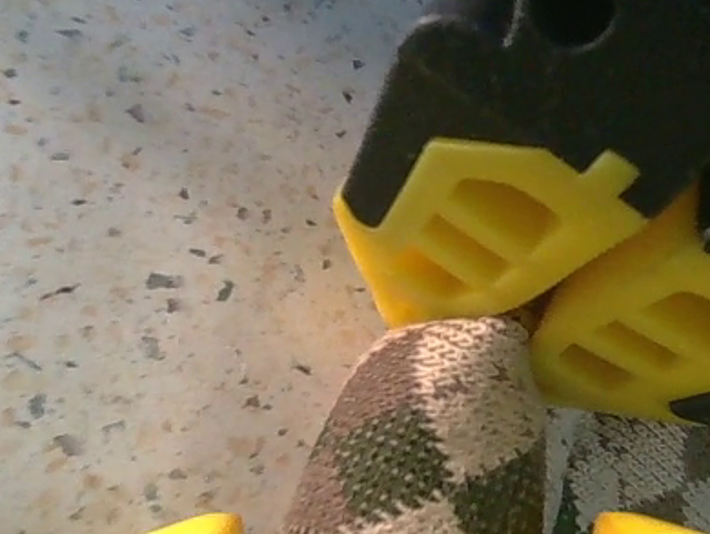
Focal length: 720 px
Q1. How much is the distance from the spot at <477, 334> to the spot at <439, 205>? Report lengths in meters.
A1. 0.026 m

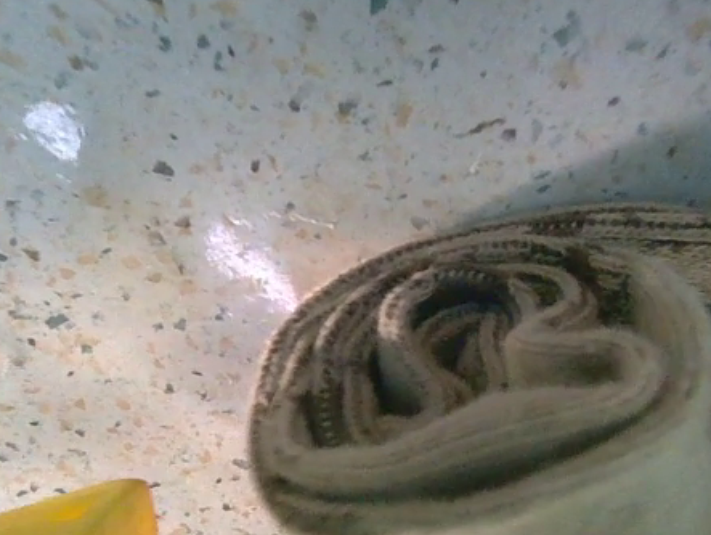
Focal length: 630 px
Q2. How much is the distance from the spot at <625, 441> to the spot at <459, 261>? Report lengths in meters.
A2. 0.042 m

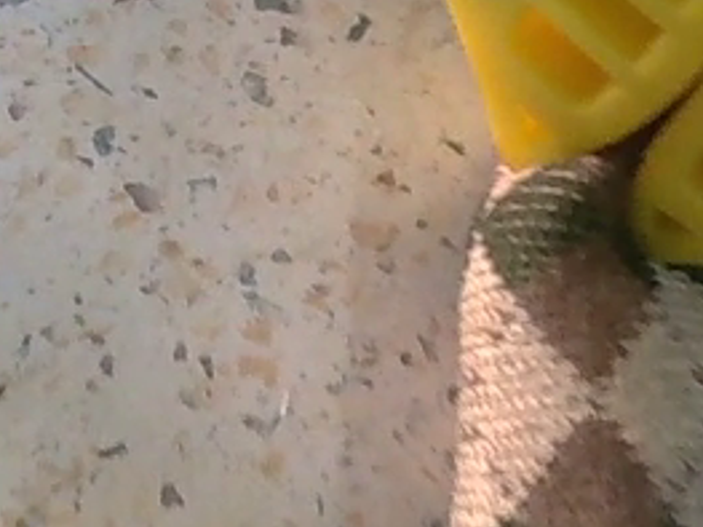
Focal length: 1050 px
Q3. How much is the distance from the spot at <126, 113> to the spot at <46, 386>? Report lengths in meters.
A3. 0.032 m

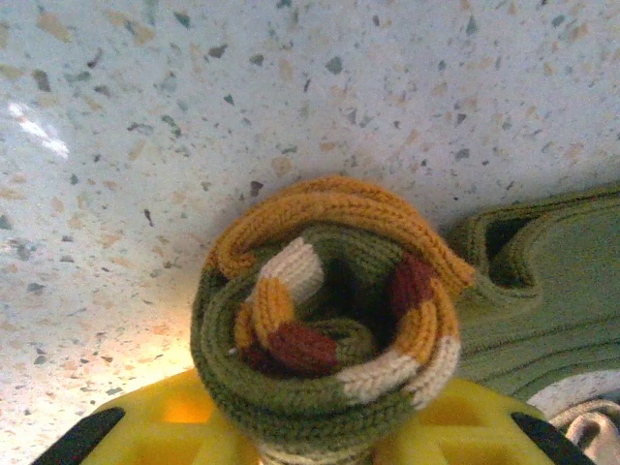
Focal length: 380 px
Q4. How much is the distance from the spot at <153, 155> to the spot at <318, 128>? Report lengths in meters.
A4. 0.029 m

